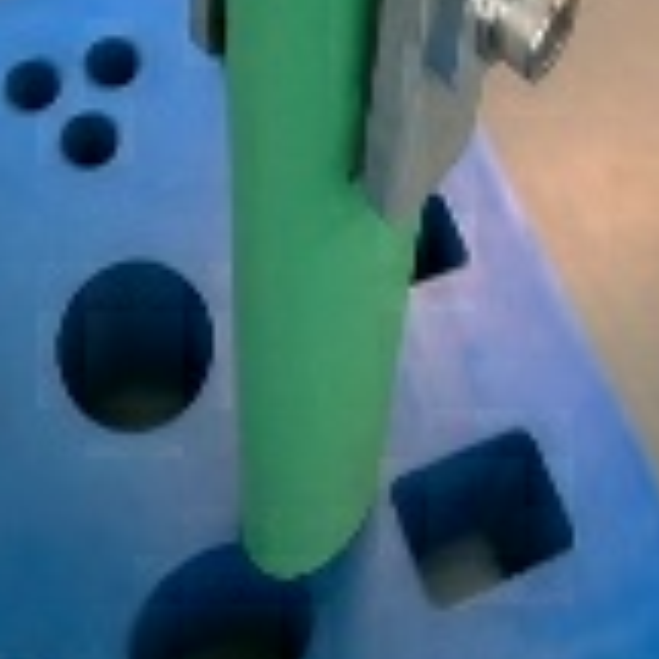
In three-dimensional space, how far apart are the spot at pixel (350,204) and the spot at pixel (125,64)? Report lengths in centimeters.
About 18.9 cm.
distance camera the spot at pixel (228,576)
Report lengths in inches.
About 9.9 in from the camera.
